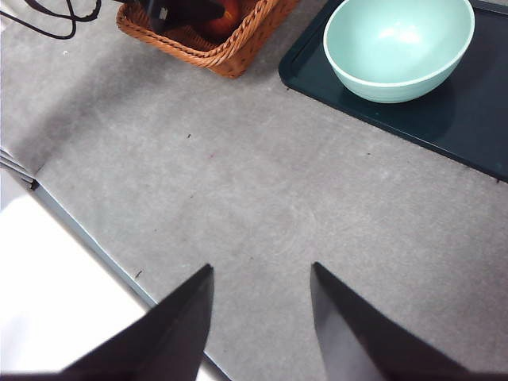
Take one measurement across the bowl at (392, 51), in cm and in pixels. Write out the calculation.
Real span: about 10.8 cm
Edges: (325, 51), (465, 51)
Span in the image = 465 - 325 = 140 px
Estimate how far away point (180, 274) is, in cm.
33.9
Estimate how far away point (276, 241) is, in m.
0.322
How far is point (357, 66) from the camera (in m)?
0.352
